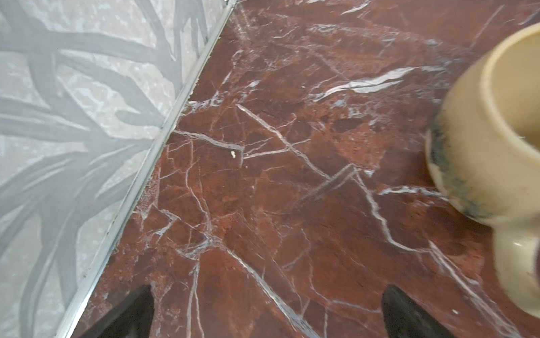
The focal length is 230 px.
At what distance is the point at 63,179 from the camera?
0.870 ft

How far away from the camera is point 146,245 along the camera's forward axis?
0.237 m

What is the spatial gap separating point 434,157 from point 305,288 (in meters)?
0.128

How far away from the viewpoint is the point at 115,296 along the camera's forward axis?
0.738 feet

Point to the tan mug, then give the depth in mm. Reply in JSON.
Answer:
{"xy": [520, 151], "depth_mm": 99}

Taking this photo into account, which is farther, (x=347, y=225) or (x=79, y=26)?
(x=79, y=26)

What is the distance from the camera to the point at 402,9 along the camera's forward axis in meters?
0.257

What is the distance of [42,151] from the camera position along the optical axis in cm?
24.4

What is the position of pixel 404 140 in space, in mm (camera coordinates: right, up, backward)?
(120, 24, -202)

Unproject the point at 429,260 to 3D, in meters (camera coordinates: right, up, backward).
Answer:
(0.116, -0.063, -0.164)

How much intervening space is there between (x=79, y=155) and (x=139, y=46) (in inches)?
6.18

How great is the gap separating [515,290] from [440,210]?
2.24 inches

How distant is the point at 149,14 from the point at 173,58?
0.201 ft

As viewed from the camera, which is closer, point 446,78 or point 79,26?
point 446,78

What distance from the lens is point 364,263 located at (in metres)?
0.175

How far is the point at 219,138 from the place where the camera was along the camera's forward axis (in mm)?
263

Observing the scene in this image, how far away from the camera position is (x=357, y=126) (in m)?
0.220

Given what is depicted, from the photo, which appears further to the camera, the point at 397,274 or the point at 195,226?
the point at 195,226
